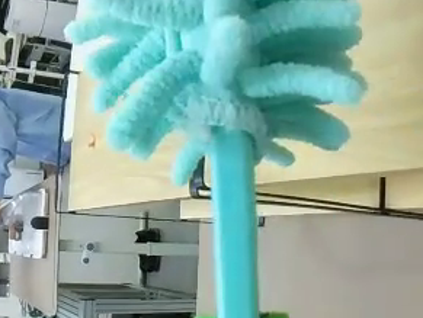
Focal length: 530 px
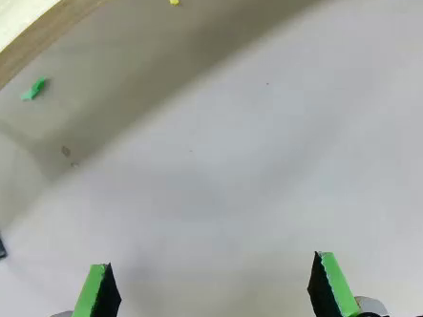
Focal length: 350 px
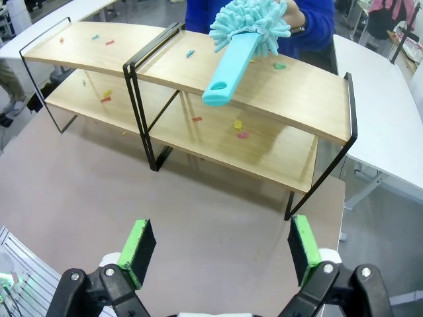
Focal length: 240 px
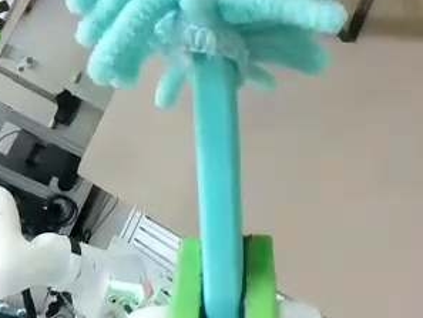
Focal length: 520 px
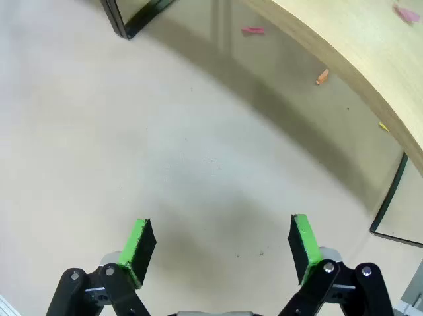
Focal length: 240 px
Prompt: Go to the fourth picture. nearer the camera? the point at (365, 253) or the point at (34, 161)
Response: the point at (365, 253)

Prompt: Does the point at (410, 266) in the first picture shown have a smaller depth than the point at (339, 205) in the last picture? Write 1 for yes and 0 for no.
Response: 0

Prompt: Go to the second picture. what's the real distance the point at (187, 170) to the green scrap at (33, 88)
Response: ~15.3 cm

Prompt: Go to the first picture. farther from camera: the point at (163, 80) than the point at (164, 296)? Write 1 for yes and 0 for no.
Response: 0

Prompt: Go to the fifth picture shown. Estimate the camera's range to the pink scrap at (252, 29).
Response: ~26.1 cm

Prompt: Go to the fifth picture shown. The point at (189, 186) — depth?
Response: ~24.3 cm

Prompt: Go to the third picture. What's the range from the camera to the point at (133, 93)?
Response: ~44.6 cm

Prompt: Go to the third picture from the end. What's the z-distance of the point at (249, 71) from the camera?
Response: ~42.7 cm

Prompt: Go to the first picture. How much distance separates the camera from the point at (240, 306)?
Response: ~11.3 cm

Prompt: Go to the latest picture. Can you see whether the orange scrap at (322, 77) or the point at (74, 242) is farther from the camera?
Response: the orange scrap at (322, 77)

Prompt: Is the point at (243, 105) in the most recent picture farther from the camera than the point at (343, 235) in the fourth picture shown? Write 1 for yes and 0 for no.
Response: 0

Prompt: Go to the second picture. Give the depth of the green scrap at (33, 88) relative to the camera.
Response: ~26.6 cm

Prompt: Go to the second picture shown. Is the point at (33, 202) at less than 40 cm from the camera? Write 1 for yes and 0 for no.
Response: 1

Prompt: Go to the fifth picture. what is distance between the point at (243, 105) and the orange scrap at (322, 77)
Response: ~11.4 cm

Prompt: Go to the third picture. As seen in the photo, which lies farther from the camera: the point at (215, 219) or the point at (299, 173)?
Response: the point at (215, 219)

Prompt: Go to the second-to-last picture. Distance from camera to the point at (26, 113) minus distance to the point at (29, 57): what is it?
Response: ~102.5 cm

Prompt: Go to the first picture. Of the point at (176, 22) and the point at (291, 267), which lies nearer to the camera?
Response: the point at (176, 22)

